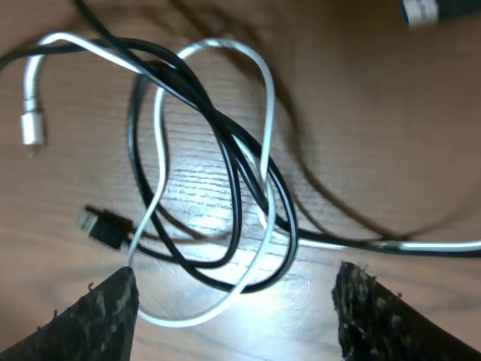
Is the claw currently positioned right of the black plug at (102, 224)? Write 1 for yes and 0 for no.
1
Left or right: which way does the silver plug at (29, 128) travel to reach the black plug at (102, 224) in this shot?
Right
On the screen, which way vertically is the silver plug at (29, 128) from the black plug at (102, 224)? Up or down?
Up
